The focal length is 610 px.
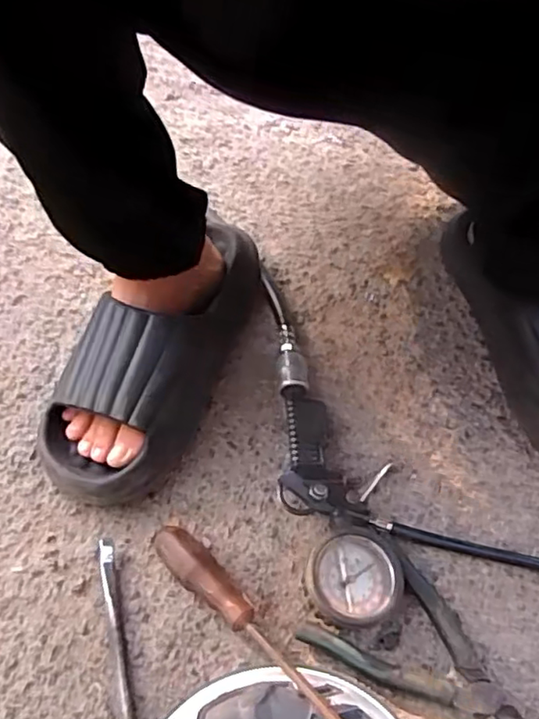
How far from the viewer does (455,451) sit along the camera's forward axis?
51.0 cm

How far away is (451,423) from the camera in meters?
0.528

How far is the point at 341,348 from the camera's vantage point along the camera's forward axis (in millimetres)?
584

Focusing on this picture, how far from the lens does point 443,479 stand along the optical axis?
49.9 cm

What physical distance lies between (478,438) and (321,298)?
0.684 feet

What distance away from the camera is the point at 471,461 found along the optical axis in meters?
0.504

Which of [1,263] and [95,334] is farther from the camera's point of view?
[1,263]

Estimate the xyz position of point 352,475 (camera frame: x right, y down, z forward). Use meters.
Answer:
(0.072, 0.100, 0.511)

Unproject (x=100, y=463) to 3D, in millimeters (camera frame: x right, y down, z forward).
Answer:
(-137, 88, 512)

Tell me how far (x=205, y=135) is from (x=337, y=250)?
0.745 ft

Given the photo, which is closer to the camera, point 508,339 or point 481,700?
point 481,700

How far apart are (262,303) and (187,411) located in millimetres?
147

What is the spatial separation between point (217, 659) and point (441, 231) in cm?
47.0

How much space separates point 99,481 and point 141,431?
51mm

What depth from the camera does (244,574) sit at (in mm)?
469

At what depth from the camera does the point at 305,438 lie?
1.640 feet

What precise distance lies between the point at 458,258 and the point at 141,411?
34.3 centimetres

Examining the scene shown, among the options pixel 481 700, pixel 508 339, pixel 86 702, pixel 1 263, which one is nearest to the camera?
pixel 481 700

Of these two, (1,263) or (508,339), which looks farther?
(1,263)

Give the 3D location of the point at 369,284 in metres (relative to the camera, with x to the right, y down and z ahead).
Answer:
(0.102, -0.071, 0.624)

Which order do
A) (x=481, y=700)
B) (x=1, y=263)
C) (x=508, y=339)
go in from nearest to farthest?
(x=481, y=700)
(x=508, y=339)
(x=1, y=263)

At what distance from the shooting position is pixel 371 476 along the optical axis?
19.80 inches

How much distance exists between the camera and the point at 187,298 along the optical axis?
21.97 inches
